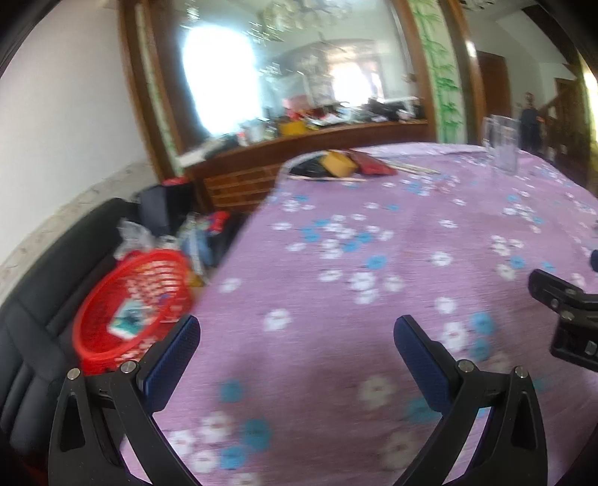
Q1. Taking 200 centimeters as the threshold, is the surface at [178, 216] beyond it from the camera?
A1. nope

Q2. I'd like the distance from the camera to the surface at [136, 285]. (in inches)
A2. 12.6 inches

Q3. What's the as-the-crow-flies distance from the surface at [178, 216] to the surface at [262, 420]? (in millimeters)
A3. 1149 millimeters

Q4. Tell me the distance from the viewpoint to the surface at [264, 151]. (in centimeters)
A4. 91.3 centimeters

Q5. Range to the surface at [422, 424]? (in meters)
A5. 0.099 meters

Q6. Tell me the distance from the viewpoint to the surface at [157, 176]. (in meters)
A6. 1.189 meters

